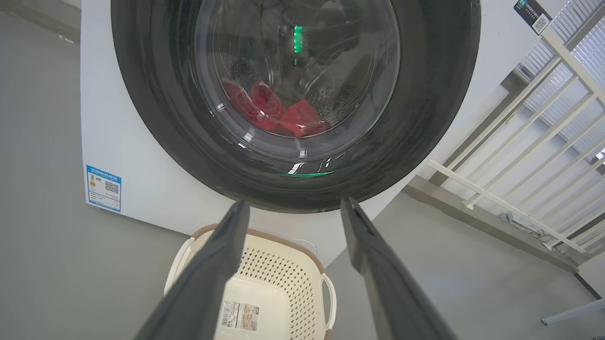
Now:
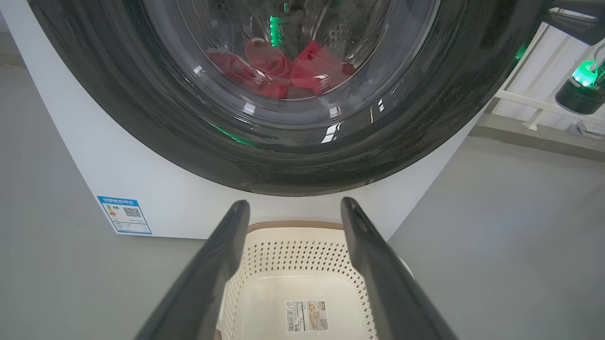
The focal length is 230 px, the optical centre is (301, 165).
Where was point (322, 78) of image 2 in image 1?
[302, 127]
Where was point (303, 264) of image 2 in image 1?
[249, 271]
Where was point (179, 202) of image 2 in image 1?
[158, 190]
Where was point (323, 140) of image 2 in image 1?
[289, 172]
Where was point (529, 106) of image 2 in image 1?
[469, 188]
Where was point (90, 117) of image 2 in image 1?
[116, 102]
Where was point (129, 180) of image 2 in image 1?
[123, 159]
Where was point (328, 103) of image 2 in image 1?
[300, 146]
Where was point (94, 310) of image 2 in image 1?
[47, 266]
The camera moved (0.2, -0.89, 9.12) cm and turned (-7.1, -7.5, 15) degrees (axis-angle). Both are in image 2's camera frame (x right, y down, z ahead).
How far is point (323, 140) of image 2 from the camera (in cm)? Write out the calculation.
In image 1: (289, 172)
Lens distortion: small
With the camera's turn undone = (289, 172) rotated by (7.1, 7.5, -15) degrees = (317, 143)
Disparity in x = 317 - 323 = -6 px, too small to triangulate
Depth by eye ≈ 29.4 cm
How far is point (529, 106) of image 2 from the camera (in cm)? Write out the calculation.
In image 1: (469, 188)
Lens distortion: too large to triangulate
Depth by eye ≈ 108.1 cm
